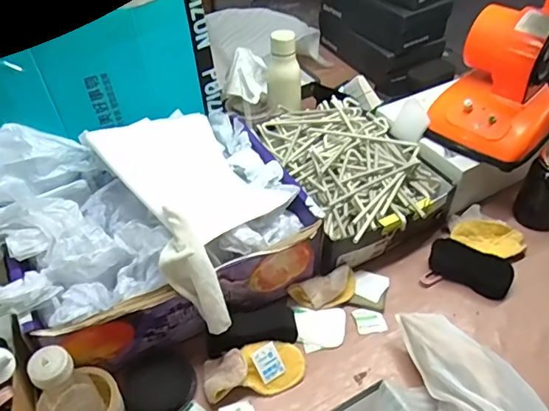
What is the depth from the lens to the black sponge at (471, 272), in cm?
81.6
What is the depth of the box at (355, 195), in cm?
90.5
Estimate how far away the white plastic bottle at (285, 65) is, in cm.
96.8
